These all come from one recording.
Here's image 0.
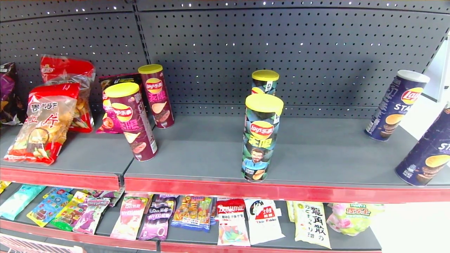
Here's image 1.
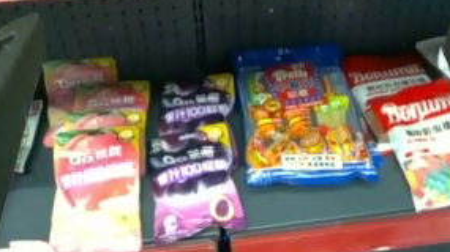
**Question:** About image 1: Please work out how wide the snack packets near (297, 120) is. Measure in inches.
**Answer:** 5.9 in

